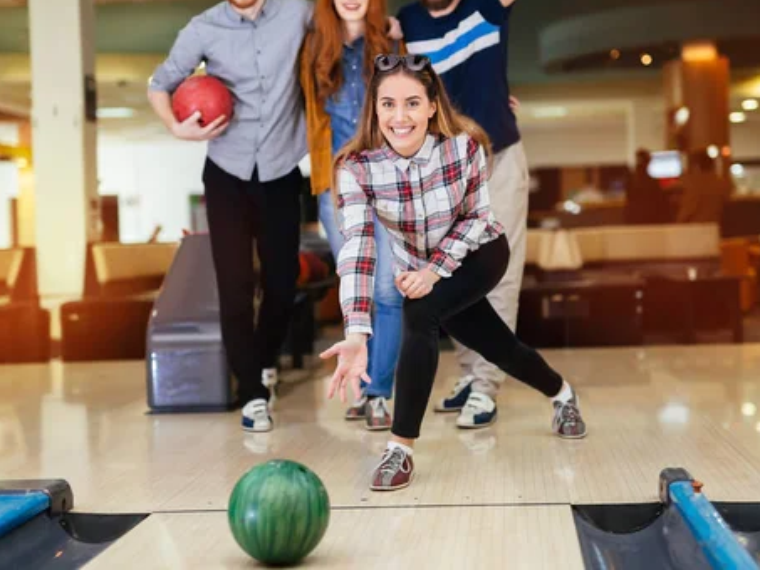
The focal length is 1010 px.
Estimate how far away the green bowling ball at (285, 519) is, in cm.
180.0
